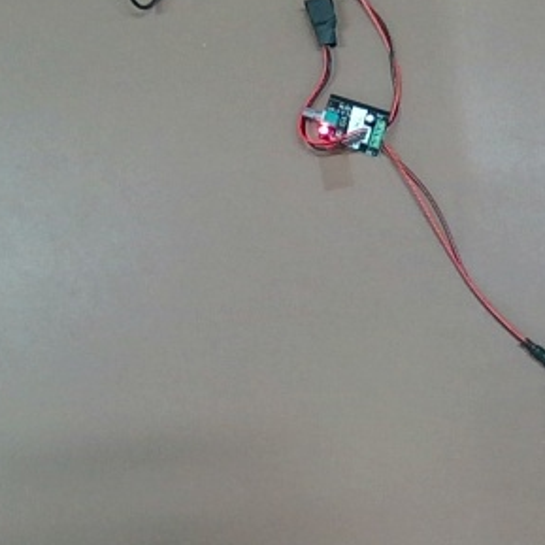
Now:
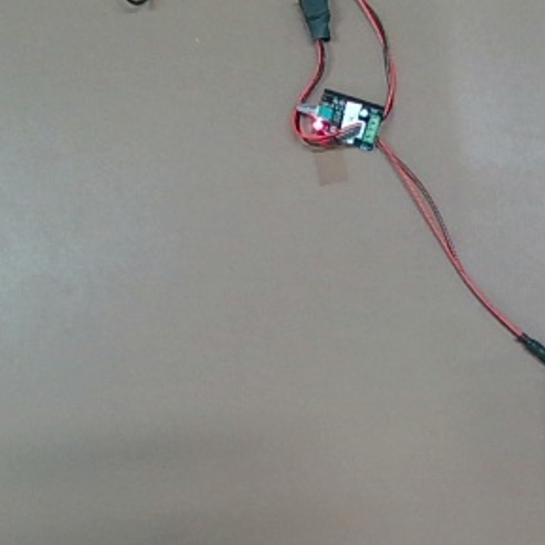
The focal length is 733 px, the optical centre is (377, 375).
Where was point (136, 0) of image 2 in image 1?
[143, 5]
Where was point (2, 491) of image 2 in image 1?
[6, 493]
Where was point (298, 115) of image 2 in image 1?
[304, 120]
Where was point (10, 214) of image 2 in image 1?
[16, 216]
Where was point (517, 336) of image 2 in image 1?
[521, 341]
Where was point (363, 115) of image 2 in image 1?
[368, 121]
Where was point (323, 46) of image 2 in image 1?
[329, 51]
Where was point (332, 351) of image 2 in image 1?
[337, 355]
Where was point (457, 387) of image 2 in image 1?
[461, 392]
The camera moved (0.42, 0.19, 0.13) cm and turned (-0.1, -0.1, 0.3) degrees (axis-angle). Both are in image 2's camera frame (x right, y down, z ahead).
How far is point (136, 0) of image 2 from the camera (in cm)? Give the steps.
Same point in image 1: (143, 5)
Lens distortion: small
With the camera's turn undone = (143, 5) rotated by (0.1, 0.1, -0.3) degrees = (142, 5)
Disparity in x = 142 − 136 = 6 px, too small to triangulate
Estimated depth ≈ 56.2 cm
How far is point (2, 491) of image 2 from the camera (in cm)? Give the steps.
Same point in image 1: (6, 493)
Lens distortion: small
With the camera's turn undone = (6, 493) rotated by (0.1, 0.1, -0.3) degrees = (8, 494)
Disparity in x = 8 − 2 = 6 px, too small to triangulate
Estimated depth ≈ 61.4 cm
